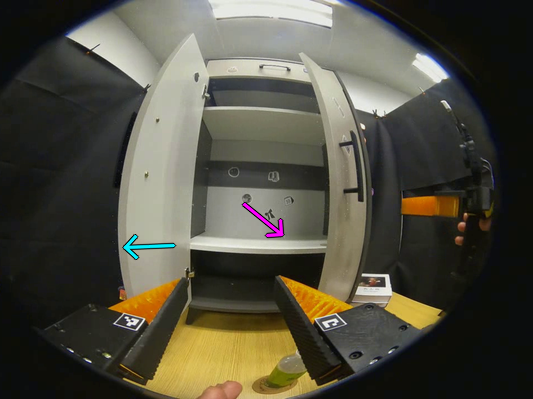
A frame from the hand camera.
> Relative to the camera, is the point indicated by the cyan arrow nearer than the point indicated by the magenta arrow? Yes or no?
yes
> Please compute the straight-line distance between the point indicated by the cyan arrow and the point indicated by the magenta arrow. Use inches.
about 23.3 in
